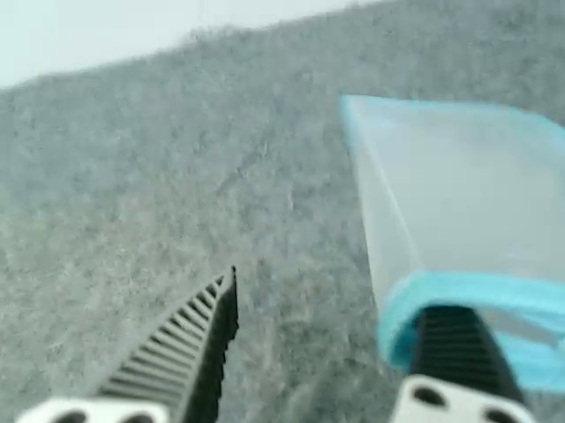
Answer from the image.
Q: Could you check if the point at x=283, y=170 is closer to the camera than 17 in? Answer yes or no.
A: Yes.
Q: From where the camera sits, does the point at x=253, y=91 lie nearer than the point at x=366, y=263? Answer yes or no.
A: No.
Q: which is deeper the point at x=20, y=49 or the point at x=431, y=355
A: The point at x=20, y=49.
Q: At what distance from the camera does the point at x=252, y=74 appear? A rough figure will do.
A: 14 in.
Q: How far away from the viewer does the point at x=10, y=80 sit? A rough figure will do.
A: 15 in.
